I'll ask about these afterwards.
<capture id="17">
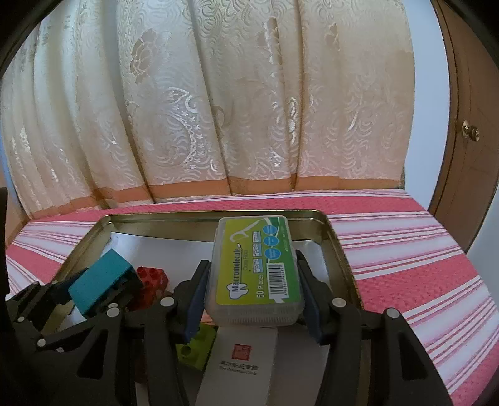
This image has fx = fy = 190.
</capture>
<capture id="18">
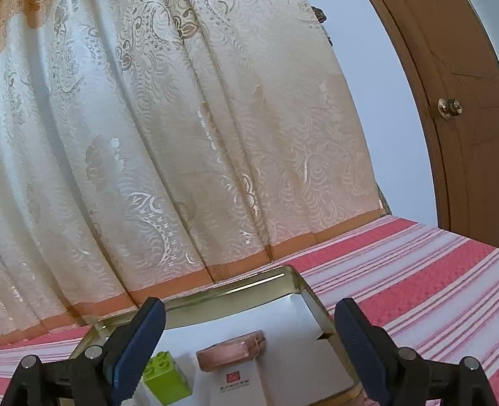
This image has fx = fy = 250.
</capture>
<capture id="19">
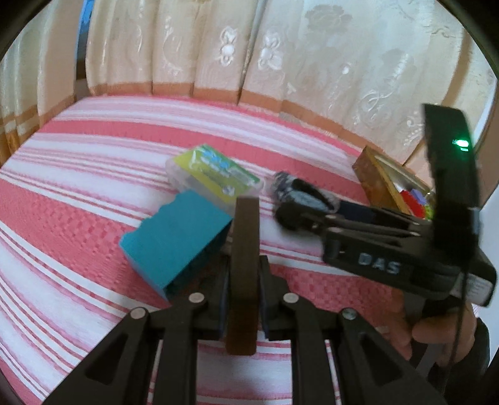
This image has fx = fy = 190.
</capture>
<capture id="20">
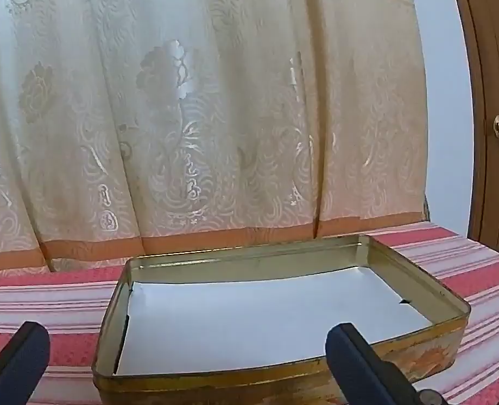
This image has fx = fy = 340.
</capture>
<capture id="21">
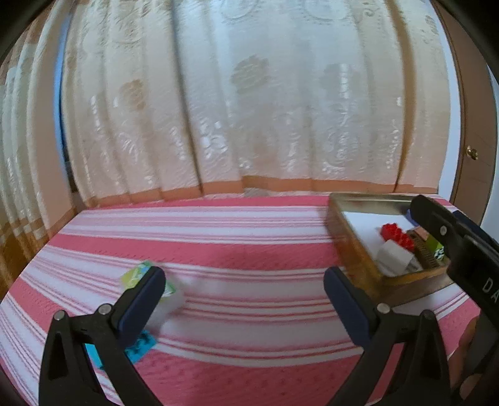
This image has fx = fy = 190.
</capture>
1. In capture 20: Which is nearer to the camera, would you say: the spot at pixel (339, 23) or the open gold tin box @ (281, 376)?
the open gold tin box @ (281, 376)
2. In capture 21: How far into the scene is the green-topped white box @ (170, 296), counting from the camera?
16.3 cm
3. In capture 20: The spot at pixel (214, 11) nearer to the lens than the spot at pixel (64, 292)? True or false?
false
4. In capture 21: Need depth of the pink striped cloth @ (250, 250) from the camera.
26.4 cm
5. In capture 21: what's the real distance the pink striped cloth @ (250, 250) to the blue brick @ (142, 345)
18.6 cm
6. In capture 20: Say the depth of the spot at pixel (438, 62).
62.7 cm
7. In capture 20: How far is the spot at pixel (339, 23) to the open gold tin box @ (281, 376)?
46.6 cm
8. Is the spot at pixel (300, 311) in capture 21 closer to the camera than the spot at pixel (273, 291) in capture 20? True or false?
true
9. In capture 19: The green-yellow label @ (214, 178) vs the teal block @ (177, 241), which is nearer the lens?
the teal block
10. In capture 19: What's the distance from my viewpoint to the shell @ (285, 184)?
16.5 cm
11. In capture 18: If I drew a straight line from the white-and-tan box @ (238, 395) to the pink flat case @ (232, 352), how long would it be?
3.5 cm
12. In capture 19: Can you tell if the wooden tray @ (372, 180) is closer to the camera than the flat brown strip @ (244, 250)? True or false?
false
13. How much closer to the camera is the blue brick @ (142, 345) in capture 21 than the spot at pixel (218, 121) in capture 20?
31.6 cm
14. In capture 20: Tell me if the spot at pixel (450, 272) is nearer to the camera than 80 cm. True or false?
true
